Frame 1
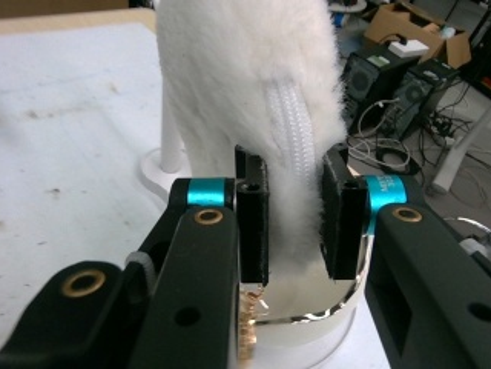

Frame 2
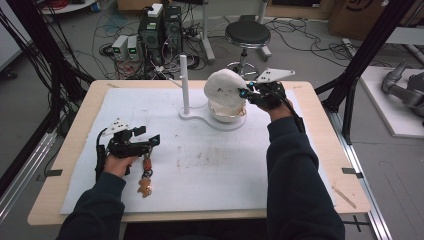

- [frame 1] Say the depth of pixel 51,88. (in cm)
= 41.7
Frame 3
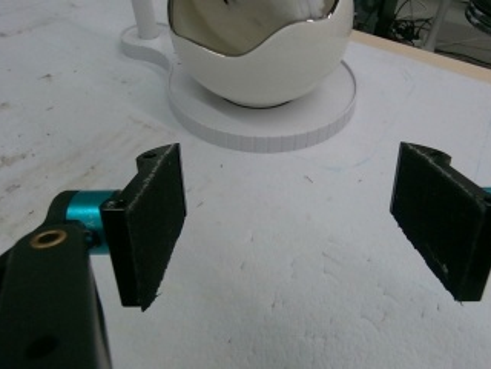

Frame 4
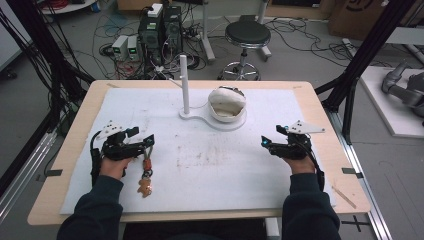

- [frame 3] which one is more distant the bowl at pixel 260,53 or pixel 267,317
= bowl at pixel 260,53
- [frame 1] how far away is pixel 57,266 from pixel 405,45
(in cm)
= 167.3
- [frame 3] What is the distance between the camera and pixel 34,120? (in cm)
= 27.9
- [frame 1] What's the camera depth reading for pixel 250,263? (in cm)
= 9.1
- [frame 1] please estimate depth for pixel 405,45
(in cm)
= 149.7
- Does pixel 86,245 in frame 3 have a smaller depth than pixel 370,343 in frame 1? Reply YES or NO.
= YES
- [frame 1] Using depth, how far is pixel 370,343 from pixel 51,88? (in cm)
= 44.6
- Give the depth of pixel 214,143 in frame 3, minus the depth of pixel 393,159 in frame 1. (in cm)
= -125.8
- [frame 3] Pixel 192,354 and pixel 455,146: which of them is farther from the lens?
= pixel 455,146
